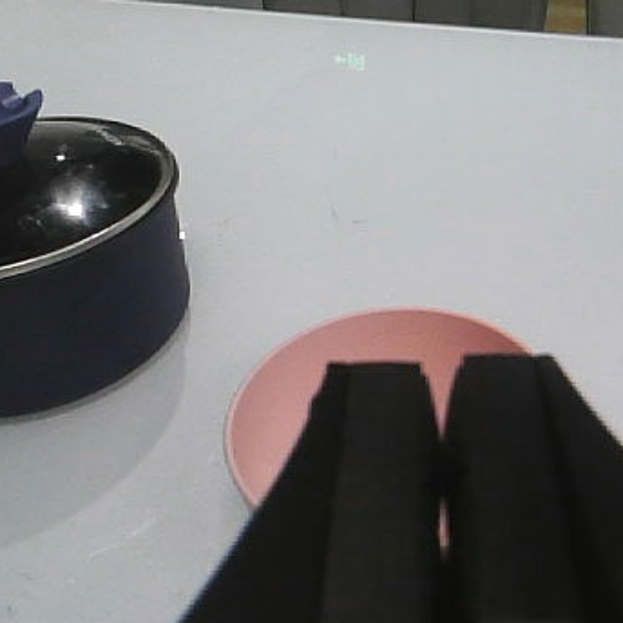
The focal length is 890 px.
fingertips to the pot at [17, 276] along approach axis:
25.9 centimetres
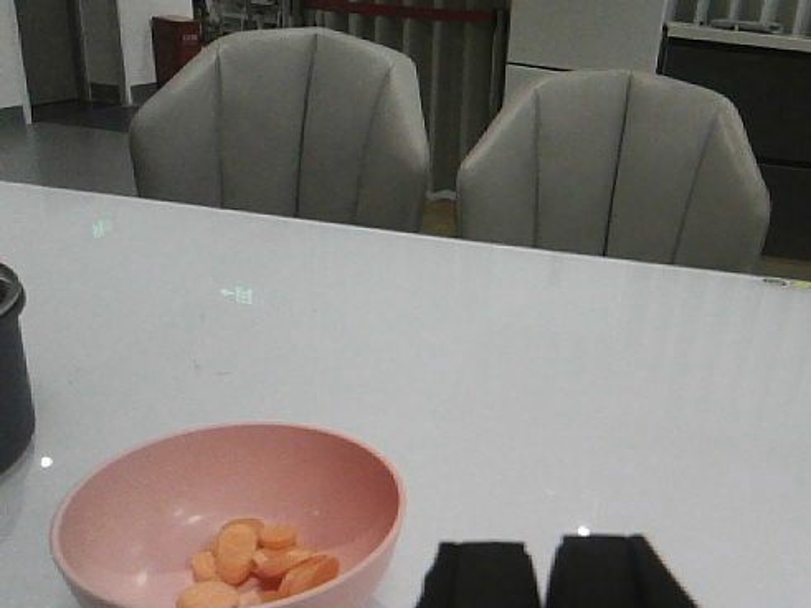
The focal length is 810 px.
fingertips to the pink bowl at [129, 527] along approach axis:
20.4 centimetres
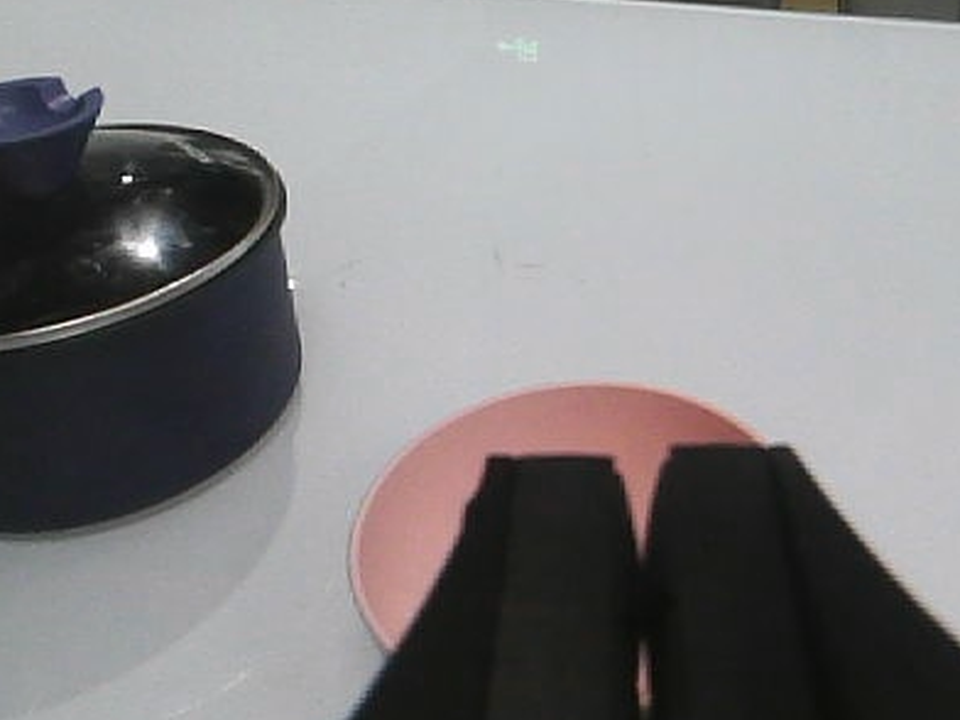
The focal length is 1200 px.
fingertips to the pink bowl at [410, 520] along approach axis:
22.1 centimetres
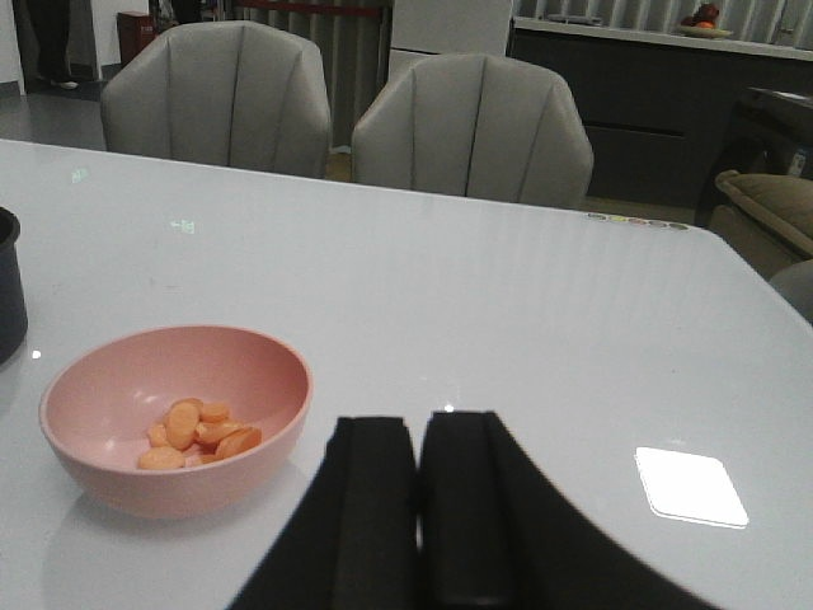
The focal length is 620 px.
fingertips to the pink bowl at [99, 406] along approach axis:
20.4 centimetres
